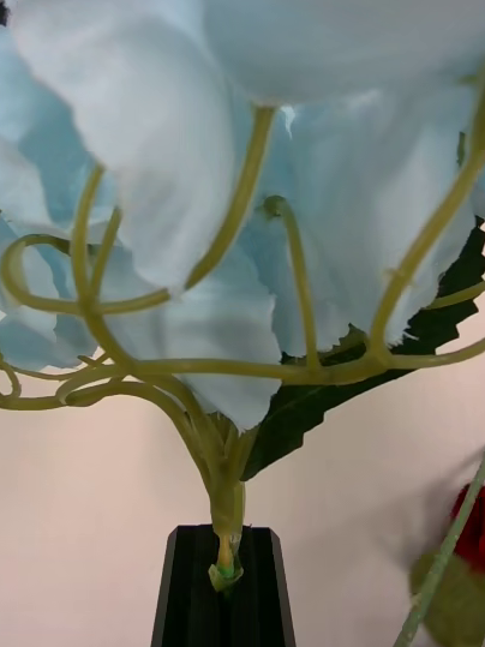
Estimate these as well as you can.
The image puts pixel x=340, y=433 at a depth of 11.7 inches.
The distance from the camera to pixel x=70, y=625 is 9.7 inches.
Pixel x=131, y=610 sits 10.0 inches from the camera.
